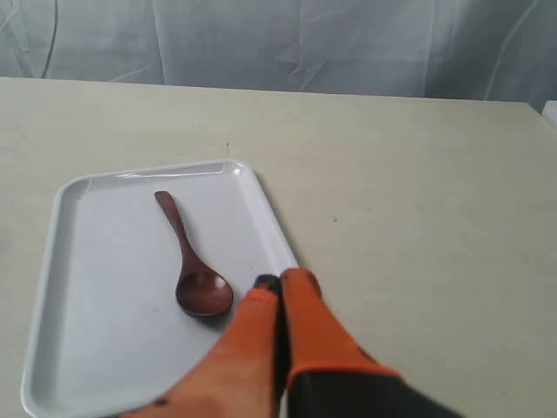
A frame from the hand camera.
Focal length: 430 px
### Point to the tray.
(95, 286)

### If I'm looking through this camera, how far away is the spoon?
35.4 centimeters

### What depth does the camera see point (485, 22) at?
70.9 centimeters

